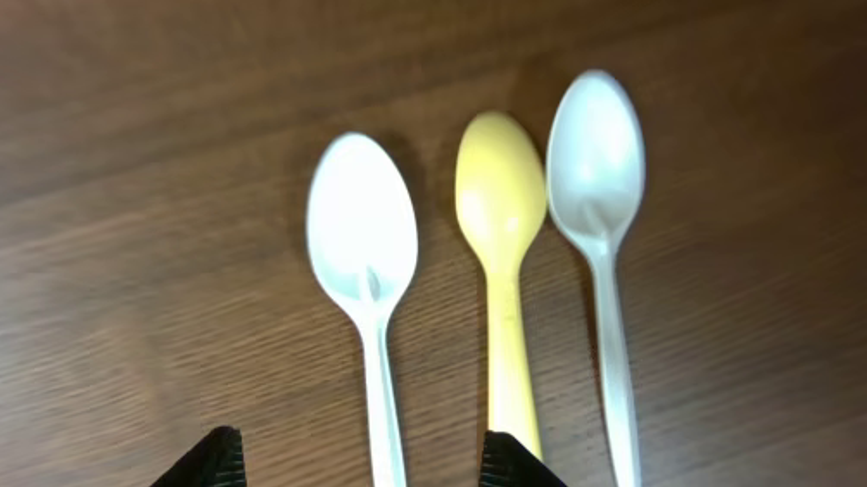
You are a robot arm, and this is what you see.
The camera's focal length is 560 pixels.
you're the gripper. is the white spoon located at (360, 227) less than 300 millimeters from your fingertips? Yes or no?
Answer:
Yes.
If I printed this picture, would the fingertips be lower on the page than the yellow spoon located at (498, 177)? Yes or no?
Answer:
Yes.
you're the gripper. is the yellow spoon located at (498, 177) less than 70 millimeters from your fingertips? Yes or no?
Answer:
No.
